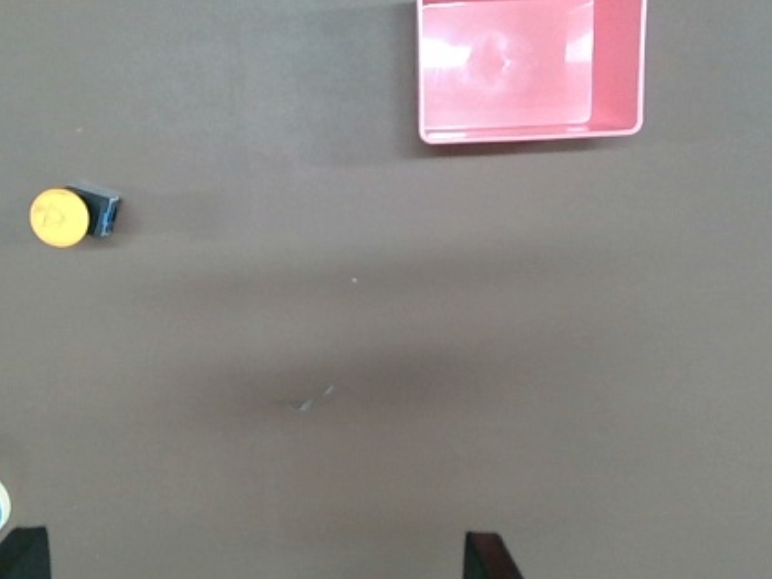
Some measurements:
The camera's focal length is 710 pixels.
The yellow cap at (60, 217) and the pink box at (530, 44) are 13.9 in apart.
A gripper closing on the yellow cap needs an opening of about 1.6 in.
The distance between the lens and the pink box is 20.1 in.
